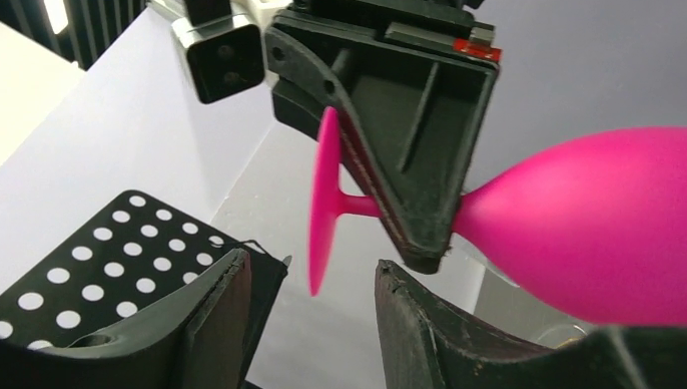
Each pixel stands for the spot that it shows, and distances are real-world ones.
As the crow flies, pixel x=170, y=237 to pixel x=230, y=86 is 16.4 inches.
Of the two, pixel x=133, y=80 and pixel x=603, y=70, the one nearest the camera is pixel x=603, y=70.
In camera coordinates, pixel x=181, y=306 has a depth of 3.6 inches.
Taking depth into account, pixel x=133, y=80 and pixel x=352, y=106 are 32.7 inches apart.
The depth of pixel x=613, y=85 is 27.4 inches.
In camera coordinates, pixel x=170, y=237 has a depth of 23.4 inches.
